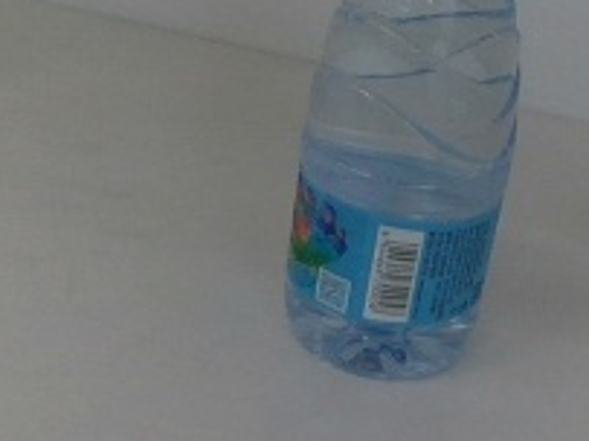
the spot at pixel (181, 262) depth from viewpoint ... 46.8 cm
the spot at pixel (309, 291) depth estimate ... 41.4 cm
the spot at pixel (7, 102) rearward offset from the spot at pixel (430, 132) ... 18.3 cm
lens-to-spot at pixel (271, 7) distance ... 64.1 cm
the spot at pixel (303, 346) range from camera ... 42.7 cm
the spot at pixel (358, 120) camera depth ... 38.6 cm
